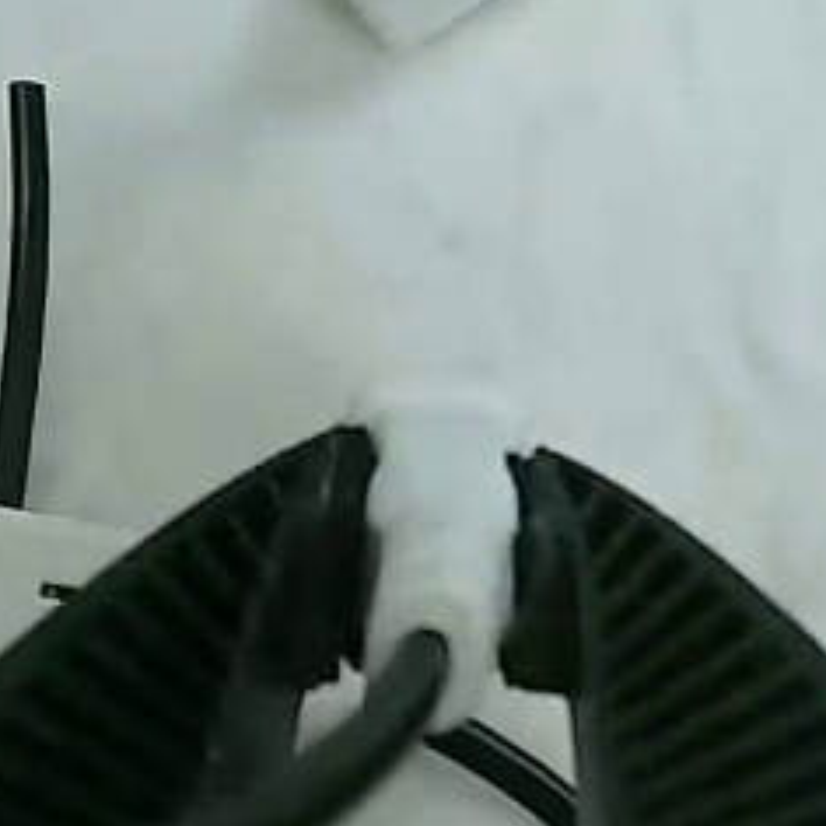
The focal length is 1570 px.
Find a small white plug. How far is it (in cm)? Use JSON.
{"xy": [446, 498], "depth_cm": 12.9}
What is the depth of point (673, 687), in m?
0.105
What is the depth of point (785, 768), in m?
0.096
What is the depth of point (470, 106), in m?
0.216
